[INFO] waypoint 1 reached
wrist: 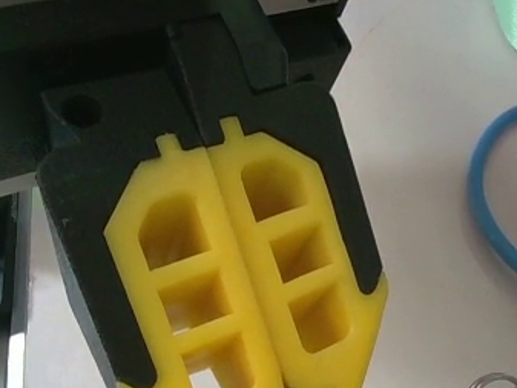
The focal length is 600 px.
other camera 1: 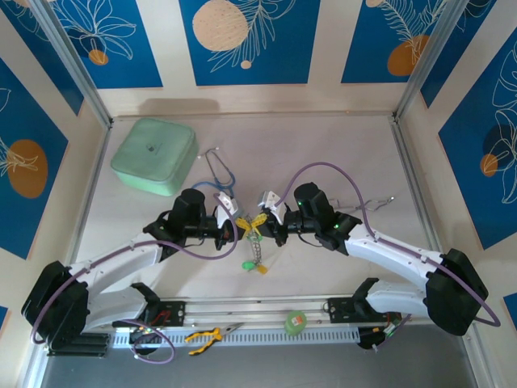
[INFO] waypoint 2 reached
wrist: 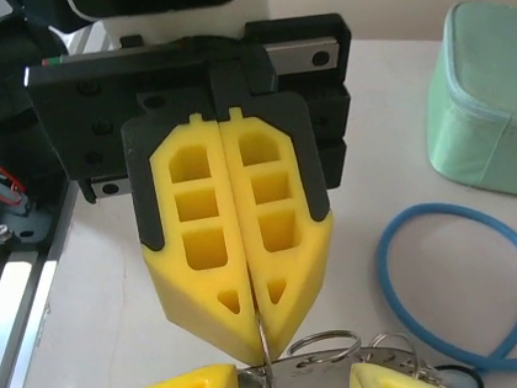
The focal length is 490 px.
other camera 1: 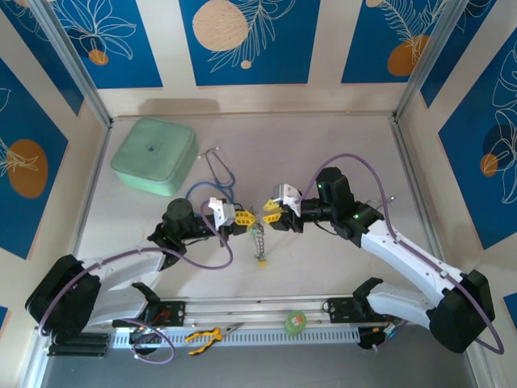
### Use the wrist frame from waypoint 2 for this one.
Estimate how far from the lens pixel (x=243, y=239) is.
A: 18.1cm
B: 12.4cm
B

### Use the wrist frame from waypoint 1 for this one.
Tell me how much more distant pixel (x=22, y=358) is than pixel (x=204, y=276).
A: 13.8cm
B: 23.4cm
B

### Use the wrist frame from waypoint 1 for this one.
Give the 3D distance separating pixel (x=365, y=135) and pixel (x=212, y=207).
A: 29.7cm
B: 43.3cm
A

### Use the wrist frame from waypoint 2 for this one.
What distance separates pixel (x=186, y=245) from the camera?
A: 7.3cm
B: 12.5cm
B

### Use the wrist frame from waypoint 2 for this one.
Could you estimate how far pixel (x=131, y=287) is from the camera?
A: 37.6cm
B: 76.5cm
A

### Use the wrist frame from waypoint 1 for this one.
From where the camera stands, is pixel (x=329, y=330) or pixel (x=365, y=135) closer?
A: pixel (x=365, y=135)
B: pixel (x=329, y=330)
B

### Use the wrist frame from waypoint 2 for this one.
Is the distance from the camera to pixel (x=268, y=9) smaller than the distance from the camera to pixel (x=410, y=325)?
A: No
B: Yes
B

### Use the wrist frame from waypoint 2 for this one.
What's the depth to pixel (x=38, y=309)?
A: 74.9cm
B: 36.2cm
B

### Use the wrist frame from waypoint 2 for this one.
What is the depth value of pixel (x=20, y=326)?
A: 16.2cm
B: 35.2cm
B

